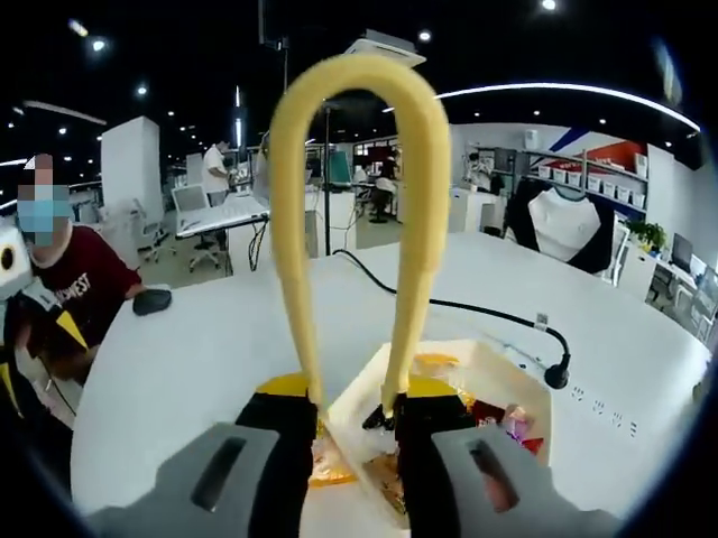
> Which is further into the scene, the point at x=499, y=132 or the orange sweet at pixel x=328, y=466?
the point at x=499, y=132
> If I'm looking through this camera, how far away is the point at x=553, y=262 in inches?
roughly 22.0 inches
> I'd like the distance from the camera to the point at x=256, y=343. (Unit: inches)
roughly 11.1 inches
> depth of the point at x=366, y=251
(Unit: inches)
roughly 24.2 inches
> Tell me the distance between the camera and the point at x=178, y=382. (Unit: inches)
roughly 7.7 inches
